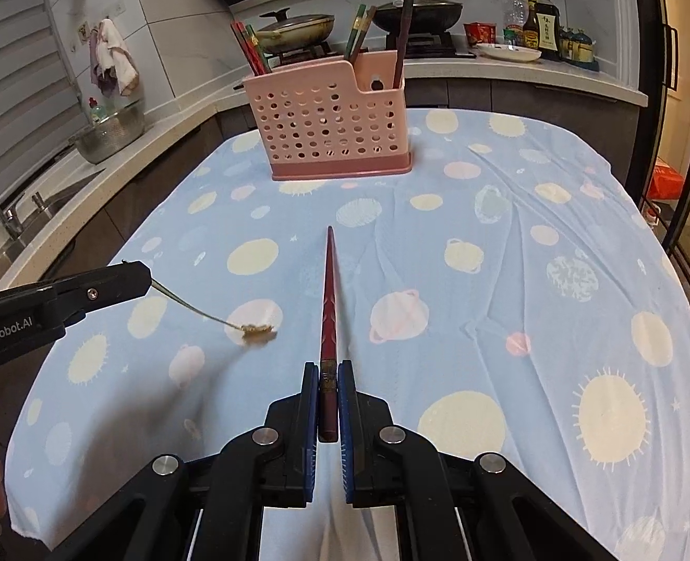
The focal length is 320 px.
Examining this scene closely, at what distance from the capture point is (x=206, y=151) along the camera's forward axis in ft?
2.765

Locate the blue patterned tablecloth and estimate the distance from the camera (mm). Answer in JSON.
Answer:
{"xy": [484, 256], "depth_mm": 254}

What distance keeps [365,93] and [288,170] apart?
0.486 feet

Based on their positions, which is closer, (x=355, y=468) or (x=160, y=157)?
(x=355, y=468)

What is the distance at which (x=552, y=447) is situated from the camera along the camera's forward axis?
0.140 m

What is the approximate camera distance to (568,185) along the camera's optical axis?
12.27 inches

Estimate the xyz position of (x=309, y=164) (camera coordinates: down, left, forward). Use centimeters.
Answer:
(-14.6, 4.4, 38.9)

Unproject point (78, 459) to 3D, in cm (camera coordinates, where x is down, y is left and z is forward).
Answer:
(14.7, 22.1, 16.7)

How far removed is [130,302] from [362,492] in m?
0.328

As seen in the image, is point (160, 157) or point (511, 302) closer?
point (511, 302)

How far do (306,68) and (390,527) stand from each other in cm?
39.5

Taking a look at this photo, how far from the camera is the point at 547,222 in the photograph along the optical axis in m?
0.271

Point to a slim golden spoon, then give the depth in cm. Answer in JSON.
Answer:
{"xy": [257, 330], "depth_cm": 23.9}

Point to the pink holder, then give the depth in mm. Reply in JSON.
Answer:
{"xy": [333, 120], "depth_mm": 338}

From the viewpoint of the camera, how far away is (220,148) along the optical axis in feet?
1.859

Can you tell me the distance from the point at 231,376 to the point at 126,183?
0.605 meters

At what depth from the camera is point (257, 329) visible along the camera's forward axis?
0.239 metres

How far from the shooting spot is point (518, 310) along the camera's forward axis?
0.210m

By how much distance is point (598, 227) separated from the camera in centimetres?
25.4

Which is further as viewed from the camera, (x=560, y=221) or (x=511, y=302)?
(x=560, y=221)
